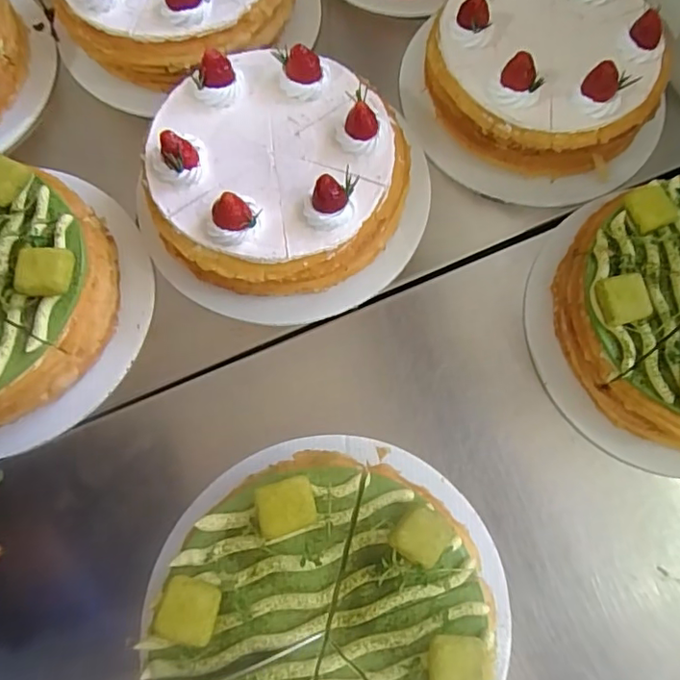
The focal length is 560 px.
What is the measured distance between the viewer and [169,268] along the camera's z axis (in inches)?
16.45

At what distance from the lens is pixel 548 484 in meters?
0.362

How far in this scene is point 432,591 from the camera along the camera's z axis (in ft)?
0.953

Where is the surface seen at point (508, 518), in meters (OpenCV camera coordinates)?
(0.111, 0.117, 0.358)

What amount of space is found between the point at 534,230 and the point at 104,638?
1.285ft

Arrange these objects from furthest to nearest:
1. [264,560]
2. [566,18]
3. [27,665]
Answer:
[566,18] → [27,665] → [264,560]

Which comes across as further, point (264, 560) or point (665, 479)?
point (665, 479)

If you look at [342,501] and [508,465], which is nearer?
[342,501]

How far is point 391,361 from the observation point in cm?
39.4

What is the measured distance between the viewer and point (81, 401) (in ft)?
1.280

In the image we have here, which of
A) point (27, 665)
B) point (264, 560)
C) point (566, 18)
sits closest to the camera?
point (264, 560)

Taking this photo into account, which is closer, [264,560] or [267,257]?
[264,560]

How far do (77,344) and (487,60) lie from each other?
341 mm

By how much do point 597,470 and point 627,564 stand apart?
2.33 inches

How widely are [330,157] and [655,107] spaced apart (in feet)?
0.790

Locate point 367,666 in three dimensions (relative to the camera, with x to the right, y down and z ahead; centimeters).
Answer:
(1.5, 16.6, 28.7)

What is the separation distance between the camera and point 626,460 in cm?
36.0

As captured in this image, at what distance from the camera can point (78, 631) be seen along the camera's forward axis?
35.3 cm

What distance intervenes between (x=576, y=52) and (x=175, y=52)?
29.1 centimetres

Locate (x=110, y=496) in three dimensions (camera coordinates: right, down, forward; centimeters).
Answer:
(-14.5, 10.0, 37.4)

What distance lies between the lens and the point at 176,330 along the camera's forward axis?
1.321 ft

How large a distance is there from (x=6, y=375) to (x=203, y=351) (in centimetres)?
11.2

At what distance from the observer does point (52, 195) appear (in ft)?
1.240
